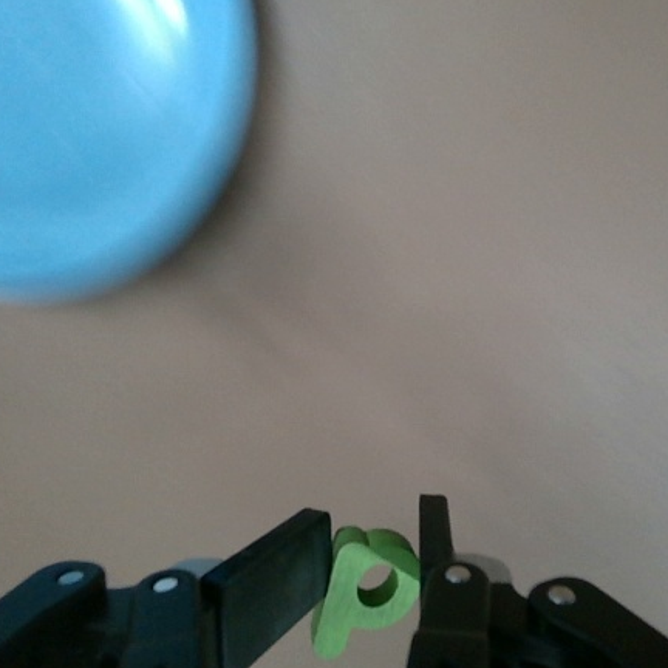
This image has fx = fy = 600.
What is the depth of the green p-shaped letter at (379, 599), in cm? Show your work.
Real span ≈ 2.1 cm
Edges: (329, 586), (409, 608)
Span in pixels = √((409 - 329)² + (608 - 586)²) = 83 px
Distance = focal length × real span / span in pixels = 600 × 2.1 / 83 = 15.2 cm
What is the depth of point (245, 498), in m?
0.287
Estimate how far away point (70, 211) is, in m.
0.253
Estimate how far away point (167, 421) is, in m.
0.279
